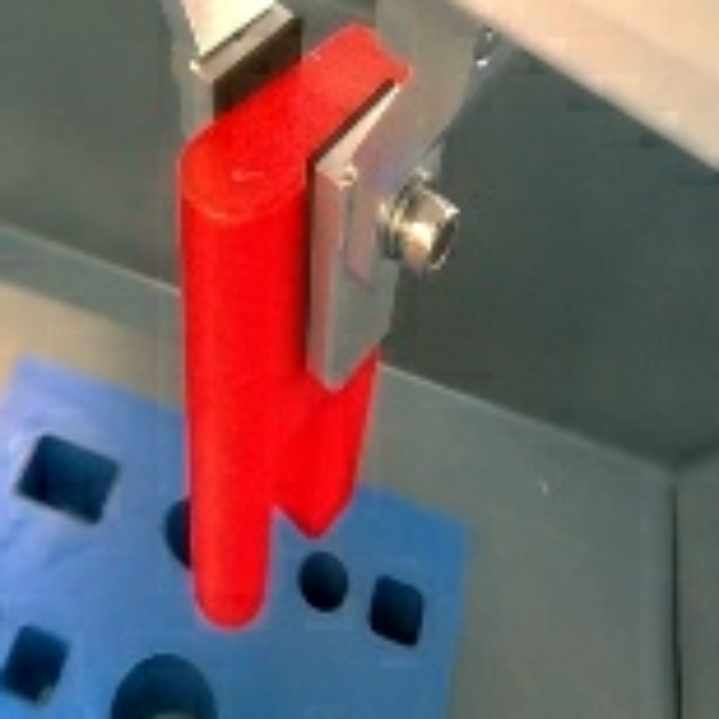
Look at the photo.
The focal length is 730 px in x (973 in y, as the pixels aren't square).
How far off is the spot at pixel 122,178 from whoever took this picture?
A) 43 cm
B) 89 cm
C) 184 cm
A) 43 cm
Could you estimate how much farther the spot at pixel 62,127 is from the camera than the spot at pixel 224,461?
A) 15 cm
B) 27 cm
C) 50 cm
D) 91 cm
B) 27 cm
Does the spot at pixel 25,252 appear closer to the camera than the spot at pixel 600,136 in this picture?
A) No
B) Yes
A) No
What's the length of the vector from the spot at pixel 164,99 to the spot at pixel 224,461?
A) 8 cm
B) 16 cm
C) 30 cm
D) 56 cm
C) 30 cm
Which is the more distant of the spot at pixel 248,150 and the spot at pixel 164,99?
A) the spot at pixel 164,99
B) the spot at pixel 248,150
A) the spot at pixel 164,99
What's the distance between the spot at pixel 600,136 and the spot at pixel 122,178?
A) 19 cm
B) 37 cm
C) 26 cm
C) 26 cm
